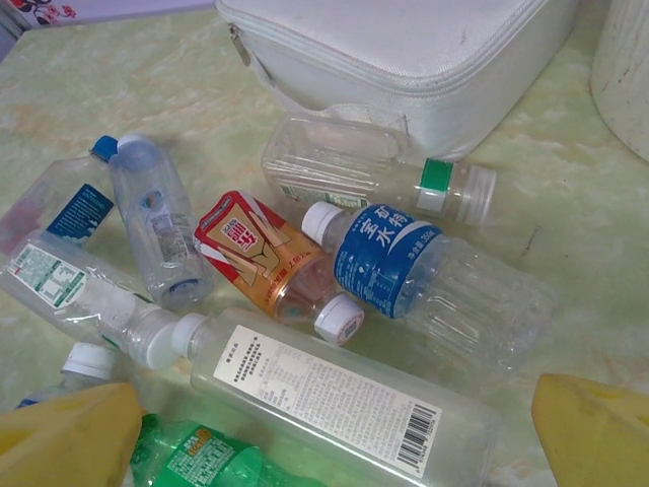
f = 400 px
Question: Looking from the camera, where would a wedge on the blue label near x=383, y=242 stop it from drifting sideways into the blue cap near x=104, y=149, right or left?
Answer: Left

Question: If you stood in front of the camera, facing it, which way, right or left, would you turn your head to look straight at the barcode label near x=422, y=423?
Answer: Left

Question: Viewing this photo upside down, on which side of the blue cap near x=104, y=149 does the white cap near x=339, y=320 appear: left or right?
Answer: Left

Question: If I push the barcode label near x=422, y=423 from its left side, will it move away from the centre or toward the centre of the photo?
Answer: Away from the centre

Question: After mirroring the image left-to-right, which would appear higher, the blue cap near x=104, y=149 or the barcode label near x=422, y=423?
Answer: The blue cap

